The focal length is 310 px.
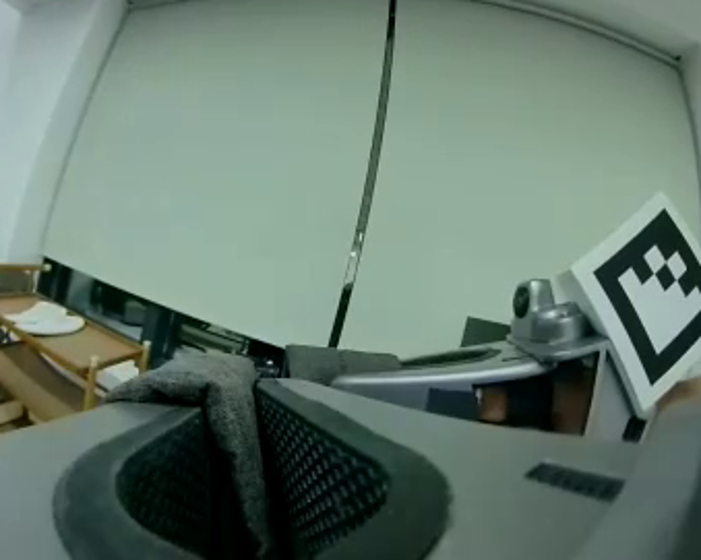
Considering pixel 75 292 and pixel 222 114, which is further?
pixel 75 292

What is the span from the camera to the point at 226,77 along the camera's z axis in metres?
1.222

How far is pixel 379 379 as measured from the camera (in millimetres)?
160

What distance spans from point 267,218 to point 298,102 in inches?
21.32

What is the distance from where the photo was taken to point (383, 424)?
8.9 cm

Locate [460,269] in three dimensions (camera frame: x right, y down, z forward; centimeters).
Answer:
(41.4, -3.3, 123.2)

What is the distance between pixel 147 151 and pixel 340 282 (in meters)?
1.123

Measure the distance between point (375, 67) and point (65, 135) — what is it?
68.54 inches

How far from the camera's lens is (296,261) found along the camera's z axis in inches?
47.96

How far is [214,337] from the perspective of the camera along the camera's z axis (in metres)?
1.431

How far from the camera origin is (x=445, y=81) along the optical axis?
1.236m

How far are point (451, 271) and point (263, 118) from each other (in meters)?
1.003

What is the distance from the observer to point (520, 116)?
48.76 inches

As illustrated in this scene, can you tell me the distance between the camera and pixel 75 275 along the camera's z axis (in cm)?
148.7

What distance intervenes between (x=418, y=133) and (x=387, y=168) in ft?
0.666

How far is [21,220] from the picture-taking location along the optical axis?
1032mm

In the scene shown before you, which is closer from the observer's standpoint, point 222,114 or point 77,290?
point 222,114

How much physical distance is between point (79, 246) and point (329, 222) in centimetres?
131.1

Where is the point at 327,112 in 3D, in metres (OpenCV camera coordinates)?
(-0.065, -0.705, 1.224)

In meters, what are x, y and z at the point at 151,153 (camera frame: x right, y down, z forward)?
(-0.939, -0.609, 1.218)
